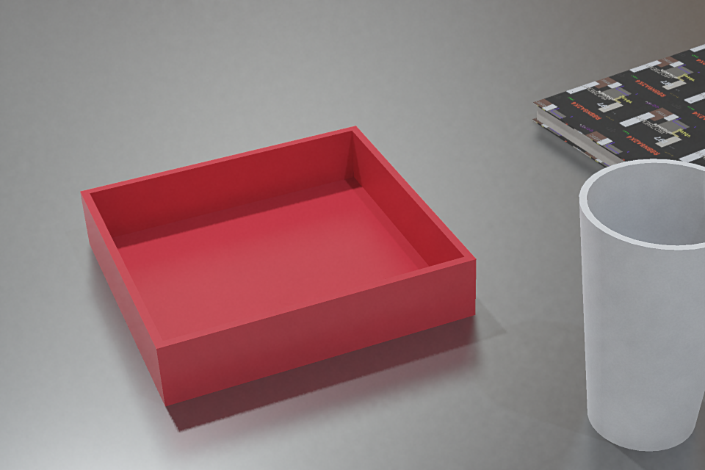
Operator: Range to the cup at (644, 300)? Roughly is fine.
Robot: 51 centimetres
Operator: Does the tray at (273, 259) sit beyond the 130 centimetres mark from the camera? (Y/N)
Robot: N
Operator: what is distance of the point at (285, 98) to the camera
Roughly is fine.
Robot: 84 centimetres
